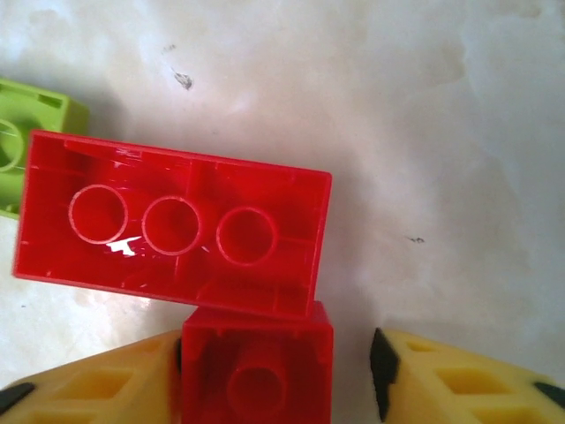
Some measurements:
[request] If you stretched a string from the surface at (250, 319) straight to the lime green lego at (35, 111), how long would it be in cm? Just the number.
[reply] 7.5
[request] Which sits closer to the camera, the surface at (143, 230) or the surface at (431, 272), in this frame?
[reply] surface at (143, 230)
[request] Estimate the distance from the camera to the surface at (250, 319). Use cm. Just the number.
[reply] 7.5
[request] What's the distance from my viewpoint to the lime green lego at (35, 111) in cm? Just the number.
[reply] 8.7
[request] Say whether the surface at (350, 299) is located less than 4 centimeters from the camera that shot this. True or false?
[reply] false
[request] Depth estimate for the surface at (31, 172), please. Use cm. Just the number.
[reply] 7.2
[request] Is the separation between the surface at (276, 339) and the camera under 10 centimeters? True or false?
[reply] true
